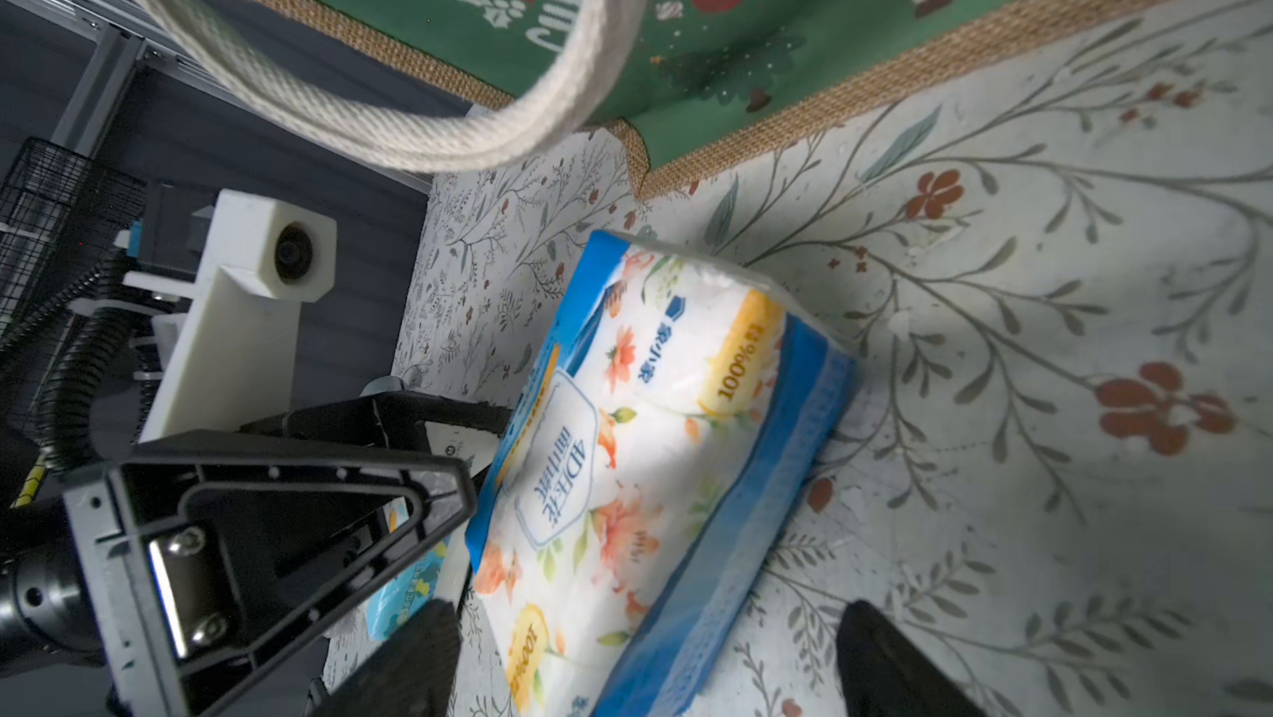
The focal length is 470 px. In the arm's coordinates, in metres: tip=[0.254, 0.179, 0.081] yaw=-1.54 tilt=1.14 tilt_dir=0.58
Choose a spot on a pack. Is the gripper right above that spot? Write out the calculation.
Pack: at (641, 456)
Where the gripper would land: (836, 617)
Error right in the image ≈ -0.011 m
Error up in the image ≈ 0.035 m
Image right, in the arm's axes = (cos(yaw), sin(yaw)) = (cos(-1.54), sin(-1.54)) = (0.031, -1.000)
Image up, in the arm's axes = (-sin(yaw), cos(yaw)) = (1.000, 0.031)
Move = error right × image right + error up × image up = -0.011 × (0.031, -1.000) + 0.035 × (1.000, 0.031) = (0.035, 0.012) m
Target = tip + move = (0.254, 0.179) + (0.035, 0.012) = (0.289, 0.191) m
Distance to move = √(0.035² + 0.012²) = 0.037 m
Lined up (within 0.02 m)? 0.037 ≥ 0.02, so no
